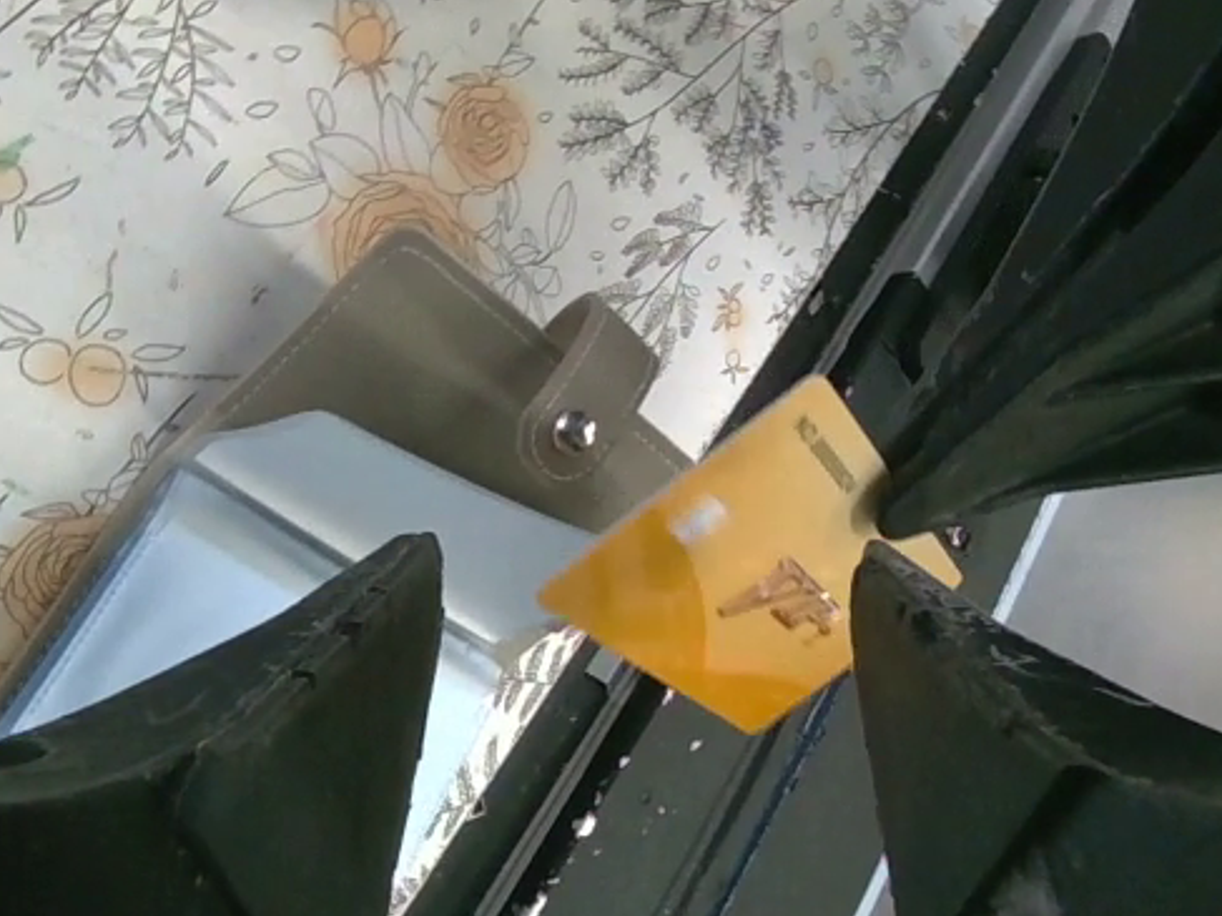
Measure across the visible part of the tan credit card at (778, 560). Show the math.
True size ≈ 5.0 cm
Edges: (640, 667), (885, 479)
Size in the image = √((885 - 640)² + (667 - 479)²) = 309 px
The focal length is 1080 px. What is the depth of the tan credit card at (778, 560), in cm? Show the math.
Depth = focal length · true size / size in the image = 1080 · 5.0 / 309 = 17.5 cm
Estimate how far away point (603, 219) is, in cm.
30.8
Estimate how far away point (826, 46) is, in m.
0.369
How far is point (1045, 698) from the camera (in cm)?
8.9
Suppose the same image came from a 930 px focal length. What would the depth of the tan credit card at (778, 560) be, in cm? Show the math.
Depth = focal length · true size / size in the image = 930 · 5.0 / 309 = 15.0 cm
